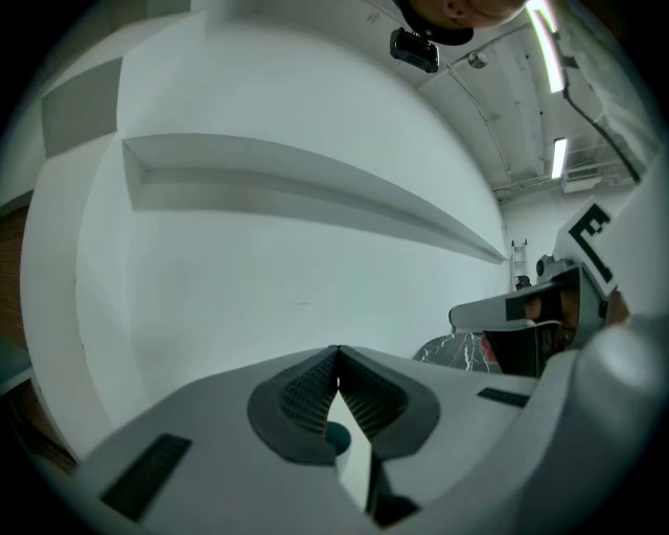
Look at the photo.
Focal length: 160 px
[INFO] camera-to-spot at pixel x=458, y=246 distance: 46 inches
[INFO] the spot at pixel x=277, y=327 vs the spot at pixel x=407, y=237 farther: the spot at pixel x=407, y=237
[INFO] closer to camera (the spot at pixel x=375, y=343 vs the spot at pixel x=252, y=352): the spot at pixel x=252, y=352
[INFO] farther target (the spot at pixel x=239, y=345, the spot at pixel x=339, y=286): the spot at pixel x=339, y=286
[INFO] 3D distance between the spot at pixel x=239, y=345 and the spot at pixel x=375, y=343: 21 inches
